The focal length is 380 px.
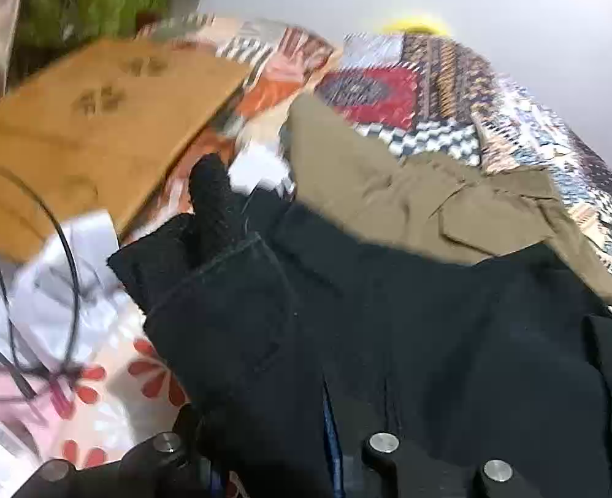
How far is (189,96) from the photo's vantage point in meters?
0.49

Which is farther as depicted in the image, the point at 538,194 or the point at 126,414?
the point at 538,194

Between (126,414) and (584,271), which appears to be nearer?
(126,414)

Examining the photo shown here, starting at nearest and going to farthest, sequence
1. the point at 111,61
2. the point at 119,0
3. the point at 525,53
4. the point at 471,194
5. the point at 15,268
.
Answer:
1. the point at 15,268
2. the point at 471,194
3. the point at 111,61
4. the point at 119,0
5. the point at 525,53

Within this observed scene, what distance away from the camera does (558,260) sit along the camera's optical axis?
9.59 inches

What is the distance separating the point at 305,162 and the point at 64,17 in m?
1.30

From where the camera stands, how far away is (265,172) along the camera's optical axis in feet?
0.92

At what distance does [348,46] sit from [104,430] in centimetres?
76.3

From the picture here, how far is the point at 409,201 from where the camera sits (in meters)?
0.31

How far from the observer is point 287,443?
0.247 ft

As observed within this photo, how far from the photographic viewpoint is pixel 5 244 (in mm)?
268

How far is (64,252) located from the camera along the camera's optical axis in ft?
0.80

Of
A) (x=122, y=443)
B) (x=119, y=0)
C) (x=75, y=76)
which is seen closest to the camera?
(x=122, y=443)

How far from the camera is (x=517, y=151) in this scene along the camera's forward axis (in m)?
0.42

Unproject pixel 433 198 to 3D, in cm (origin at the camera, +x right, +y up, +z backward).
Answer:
(11.4, 4.6, -32.2)

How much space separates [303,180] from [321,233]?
79 millimetres

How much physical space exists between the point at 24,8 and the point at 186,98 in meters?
1.16

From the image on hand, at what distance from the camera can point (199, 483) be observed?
0.06 meters

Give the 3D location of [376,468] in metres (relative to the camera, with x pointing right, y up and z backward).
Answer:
(0.016, -0.046, -0.069)

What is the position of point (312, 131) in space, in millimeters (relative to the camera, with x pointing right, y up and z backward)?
(7, 104, -324)

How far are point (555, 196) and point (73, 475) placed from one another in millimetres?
446

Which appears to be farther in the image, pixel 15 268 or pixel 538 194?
pixel 538 194

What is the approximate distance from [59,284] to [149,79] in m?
0.40
